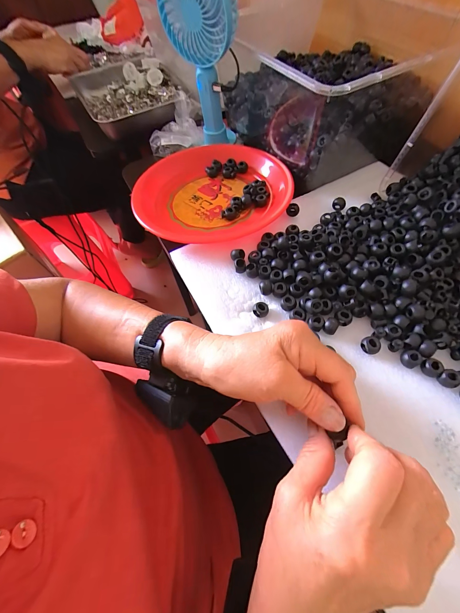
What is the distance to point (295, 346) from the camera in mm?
191

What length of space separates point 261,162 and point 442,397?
394 mm

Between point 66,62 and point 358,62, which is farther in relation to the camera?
point 66,62

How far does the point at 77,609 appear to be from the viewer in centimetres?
13.6

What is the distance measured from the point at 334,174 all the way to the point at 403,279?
0.208 metres

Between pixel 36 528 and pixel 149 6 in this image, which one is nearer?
pixel 36 528

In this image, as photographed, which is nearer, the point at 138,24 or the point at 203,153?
the point at 203,153

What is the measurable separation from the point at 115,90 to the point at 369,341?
701 millimetres

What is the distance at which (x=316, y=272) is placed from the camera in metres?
0.301

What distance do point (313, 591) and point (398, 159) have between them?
43.6cm

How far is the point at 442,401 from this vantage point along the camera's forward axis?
23.8 centimetres

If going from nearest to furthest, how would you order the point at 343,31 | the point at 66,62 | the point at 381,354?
the point at 381,354 < the point at 343,31 < the point at 66,62

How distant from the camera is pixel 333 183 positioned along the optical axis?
40.0 centimetres

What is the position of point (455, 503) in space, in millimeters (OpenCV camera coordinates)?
(173, 152, 200)

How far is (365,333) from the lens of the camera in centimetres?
27.7

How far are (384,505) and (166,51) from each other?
2.798 ft

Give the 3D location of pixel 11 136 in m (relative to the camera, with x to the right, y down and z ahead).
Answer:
(-0.539, -0.419, 0.643)

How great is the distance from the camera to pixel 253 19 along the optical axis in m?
0.428

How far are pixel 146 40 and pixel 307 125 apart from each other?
1.765ft

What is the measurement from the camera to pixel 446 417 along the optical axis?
0.230 metres

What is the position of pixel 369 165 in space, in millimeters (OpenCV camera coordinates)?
(225, -227, 418)

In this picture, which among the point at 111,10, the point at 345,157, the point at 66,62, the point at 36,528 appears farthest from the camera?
the point at 111,10

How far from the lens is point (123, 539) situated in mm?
174
